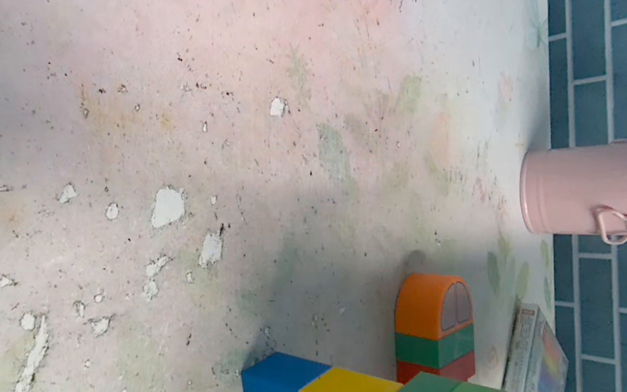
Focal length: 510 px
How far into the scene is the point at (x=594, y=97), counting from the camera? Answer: 80.8 centimetres
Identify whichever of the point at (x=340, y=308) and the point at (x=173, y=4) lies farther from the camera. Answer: the point at (x=340, y=308)
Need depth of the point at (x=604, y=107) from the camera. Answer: 80.1 centimetres
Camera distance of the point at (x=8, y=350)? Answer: 17.6 centimetres
